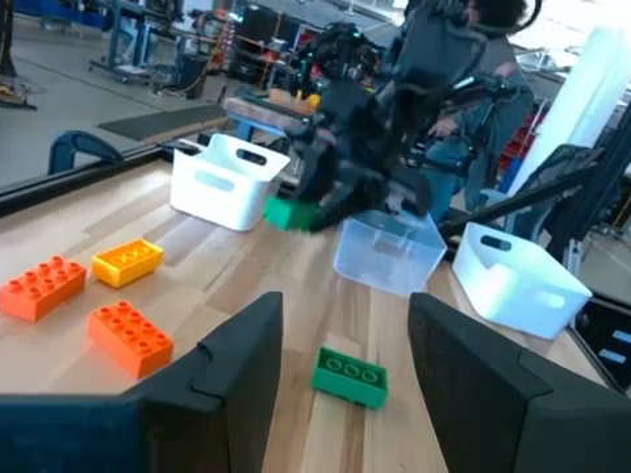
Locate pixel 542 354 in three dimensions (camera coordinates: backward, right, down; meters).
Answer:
(-0.545, 0.293, 0.152)

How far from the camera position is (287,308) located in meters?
0.459

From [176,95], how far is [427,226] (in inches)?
193.76

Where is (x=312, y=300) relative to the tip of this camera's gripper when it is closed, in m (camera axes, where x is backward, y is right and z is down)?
(-0.382, -0.014, 0.054)

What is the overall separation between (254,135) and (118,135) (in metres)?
2.079

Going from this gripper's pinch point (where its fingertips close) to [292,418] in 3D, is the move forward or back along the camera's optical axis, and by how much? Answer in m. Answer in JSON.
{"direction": "forward", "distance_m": 0.214}

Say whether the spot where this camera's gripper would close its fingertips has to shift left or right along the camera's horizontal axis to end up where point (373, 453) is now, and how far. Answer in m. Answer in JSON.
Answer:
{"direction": "right", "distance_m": 0.034}

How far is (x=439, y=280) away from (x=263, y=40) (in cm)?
437.1

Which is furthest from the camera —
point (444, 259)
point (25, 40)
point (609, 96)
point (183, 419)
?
point (25, 40)

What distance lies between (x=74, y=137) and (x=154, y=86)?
4.878m

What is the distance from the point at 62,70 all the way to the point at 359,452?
5587mm

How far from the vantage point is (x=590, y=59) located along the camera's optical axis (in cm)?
330.0

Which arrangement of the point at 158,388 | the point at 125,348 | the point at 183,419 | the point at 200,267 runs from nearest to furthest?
the point at 183,419, the point at 158,388, the point at 125,348, the point at 200,267

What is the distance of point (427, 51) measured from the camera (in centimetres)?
39.1

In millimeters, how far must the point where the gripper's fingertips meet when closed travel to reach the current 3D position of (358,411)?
273

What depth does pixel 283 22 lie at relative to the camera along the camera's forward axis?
14.245 feet

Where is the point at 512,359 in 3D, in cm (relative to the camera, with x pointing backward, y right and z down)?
(-7.1, 3.3, 2.1)

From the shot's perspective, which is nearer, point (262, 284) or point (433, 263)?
point (262, 284)

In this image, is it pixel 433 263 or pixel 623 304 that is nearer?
pixel 433 263

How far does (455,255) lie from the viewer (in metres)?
0.740

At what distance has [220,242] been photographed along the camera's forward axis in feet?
1.796

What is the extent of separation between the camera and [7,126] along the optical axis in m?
3.062

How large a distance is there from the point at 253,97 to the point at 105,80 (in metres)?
3.910

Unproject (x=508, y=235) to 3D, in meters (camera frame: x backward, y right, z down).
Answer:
(-0.740, 0.335, -0.001)

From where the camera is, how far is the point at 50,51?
5.038 m

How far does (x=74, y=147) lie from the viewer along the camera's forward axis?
61.7 centimetres
